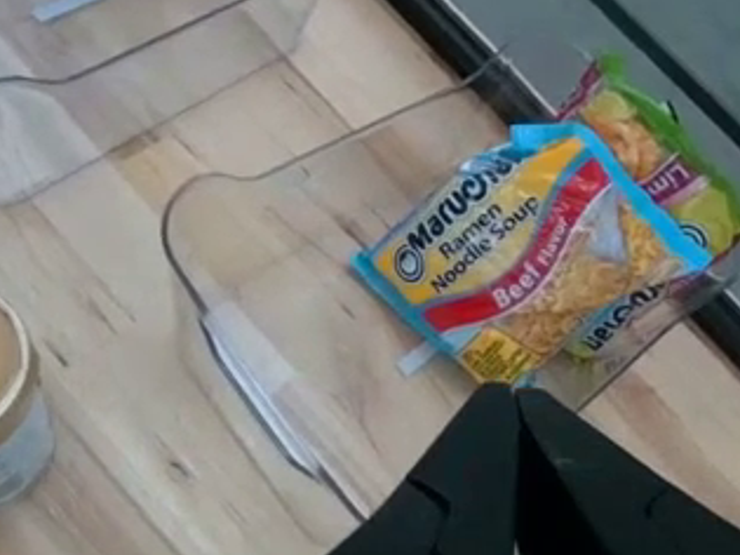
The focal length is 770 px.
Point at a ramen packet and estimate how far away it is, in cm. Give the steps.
Pixel: (541, 236)
Edges: (434, 344), (628, 177)
Size in the image = √((628 - 434)² + (344 - 177)²) = 256 px
Physical size ≈ 12.9 cm
Distance from the camera = focal length · physical size / size in the image = 770 · 12.9 / 256 = 38.8 cm
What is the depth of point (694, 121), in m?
2.018
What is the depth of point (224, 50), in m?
0.418
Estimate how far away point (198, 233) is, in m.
0.403
